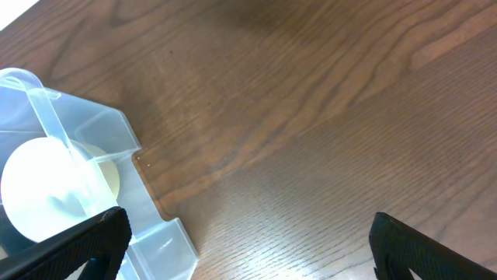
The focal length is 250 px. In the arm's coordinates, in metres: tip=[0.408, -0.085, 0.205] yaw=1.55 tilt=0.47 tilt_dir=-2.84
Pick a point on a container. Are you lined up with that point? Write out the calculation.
Container: pixel (42, 113)
Going straight down, the gripper lands at: (274, 169)
Error right in the picture: about -0.186 m
Error up in the picture: about 0.056 m
Picture right, in the arm's axes = (cos(yaw), sin(yaw)) = (cos(1.55), sin(1.55)) = (0.021, 1.000)
Picture up, in the arm's axes = (-sin(yaw), cos(yaw)) = (-1.000, 0.021)
Move = error right * picture right + error up * picture up = -0.186 * (0.021, 1.000) + 0.056 * (-1.000, 0.021) = (-0.060, -0.185) m
New position = tip + move = (0.408, -0.085) + (-0.060, -0.185) = (0.348, -0.270) m
Length of the move = sqrt((-0.060)^2 + (-0.185)^2) = 0.194 m
Lined up (within 0.02 m)? 0.194 >= 0.02, so no
